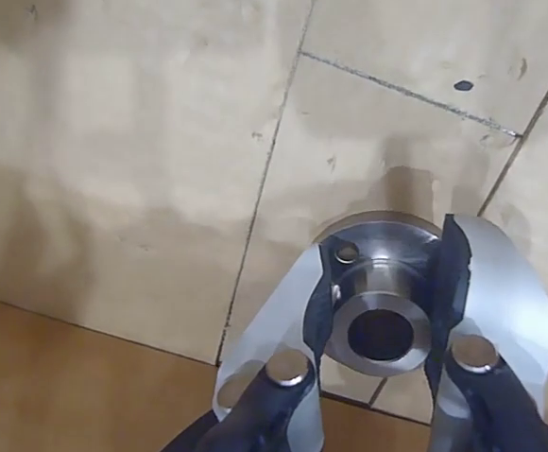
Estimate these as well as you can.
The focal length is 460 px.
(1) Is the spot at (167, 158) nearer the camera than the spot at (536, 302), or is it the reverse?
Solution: the spot at (536, 302)
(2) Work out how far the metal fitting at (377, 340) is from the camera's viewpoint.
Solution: 0.118 meters
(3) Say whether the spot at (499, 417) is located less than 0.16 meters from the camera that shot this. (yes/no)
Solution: yes
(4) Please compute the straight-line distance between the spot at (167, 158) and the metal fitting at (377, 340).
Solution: 0.074 meters
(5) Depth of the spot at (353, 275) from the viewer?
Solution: 0.119 meters
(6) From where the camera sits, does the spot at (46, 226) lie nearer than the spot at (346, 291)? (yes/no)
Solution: no
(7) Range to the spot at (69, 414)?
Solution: 0.144 meters
